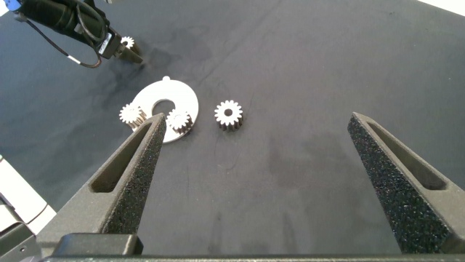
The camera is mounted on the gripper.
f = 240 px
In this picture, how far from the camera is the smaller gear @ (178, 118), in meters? 0.441 meters
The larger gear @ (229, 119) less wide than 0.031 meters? no
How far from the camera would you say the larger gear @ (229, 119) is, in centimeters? 42.3 centimeters
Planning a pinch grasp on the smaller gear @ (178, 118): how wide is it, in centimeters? 4.9 centimeters
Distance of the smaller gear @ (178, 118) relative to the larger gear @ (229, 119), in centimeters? 9.8 centimeters
